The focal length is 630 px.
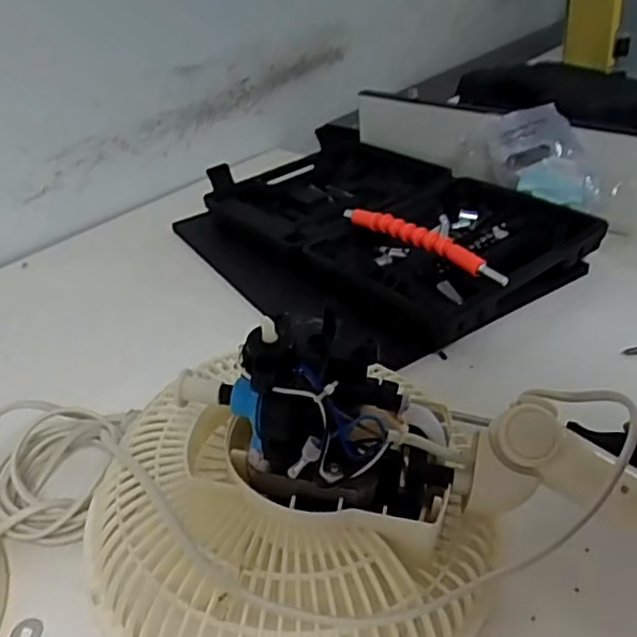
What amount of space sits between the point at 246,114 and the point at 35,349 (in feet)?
1.505

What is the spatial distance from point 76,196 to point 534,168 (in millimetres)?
484

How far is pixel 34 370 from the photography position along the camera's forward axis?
51.8cm

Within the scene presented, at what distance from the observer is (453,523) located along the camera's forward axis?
309 mm

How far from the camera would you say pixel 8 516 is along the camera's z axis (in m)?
0.350

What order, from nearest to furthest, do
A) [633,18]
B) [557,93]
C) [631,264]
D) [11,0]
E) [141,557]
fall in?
[141,557]
[631,264]
[11,0]
[557,93]
[633,18]

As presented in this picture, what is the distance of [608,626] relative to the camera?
295 mm

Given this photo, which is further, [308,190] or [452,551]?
[308,190]

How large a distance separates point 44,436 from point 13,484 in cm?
4.6

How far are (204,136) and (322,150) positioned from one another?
16.1 cm

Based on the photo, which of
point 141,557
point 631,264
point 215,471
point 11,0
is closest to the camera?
point 141,557

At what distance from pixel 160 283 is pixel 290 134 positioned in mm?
410

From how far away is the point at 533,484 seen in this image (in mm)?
293

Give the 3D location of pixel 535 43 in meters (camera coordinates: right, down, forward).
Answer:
(0.459, -0.582, 1.329)

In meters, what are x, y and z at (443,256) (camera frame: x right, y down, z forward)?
(0.099, -0.049, 0.496)

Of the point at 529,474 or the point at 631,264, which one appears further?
the point at 631,264

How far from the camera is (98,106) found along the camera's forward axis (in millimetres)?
673

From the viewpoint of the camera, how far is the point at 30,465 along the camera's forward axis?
0.390 meters

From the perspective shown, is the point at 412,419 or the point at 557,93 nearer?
the point at 412,419

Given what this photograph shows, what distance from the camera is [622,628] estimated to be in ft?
0.965

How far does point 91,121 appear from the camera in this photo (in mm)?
685

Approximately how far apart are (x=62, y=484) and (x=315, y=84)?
74.1 centimetres

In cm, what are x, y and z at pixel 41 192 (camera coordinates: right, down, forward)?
(-29.5, -13.4, 66.8)
